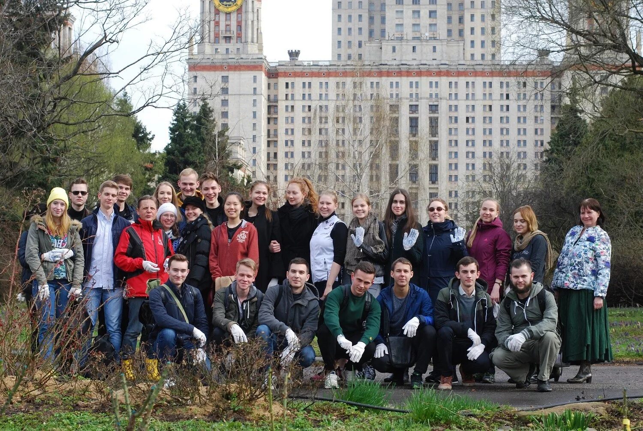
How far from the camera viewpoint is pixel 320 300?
9242mm

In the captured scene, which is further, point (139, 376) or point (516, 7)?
point (516, 7)

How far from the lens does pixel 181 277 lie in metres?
8.00

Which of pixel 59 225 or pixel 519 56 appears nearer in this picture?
pixel 59 225

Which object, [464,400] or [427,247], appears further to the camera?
[427,247]

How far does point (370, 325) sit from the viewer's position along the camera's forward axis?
326 inches

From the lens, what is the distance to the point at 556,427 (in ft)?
18.2

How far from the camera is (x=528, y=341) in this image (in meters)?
7.91

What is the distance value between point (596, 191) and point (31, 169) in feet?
74.7

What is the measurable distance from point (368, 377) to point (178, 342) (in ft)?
6.81

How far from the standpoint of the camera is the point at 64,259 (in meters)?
8.32

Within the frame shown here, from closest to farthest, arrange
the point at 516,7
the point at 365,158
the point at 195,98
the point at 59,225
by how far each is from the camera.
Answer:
1. the point at 59,225
2. the point at 195,98
3. the point at 516,7
4. the point at 365,158

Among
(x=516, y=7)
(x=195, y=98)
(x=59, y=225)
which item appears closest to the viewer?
(x=59, y=225)

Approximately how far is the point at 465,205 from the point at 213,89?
166 feet

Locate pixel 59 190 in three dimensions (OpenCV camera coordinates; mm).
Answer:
(-2844, -272, 8469)

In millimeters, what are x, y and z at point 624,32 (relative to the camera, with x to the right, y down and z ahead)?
(7043, -4252, 18125)

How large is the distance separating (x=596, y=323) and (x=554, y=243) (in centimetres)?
2313

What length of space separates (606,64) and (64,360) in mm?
16272

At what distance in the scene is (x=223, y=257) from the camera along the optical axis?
9.03 metres

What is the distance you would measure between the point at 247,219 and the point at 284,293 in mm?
1692

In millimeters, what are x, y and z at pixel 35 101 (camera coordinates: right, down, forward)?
(-5430, -2160, 14789)

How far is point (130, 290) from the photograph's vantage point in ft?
28.1

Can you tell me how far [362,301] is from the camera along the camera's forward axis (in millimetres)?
8430
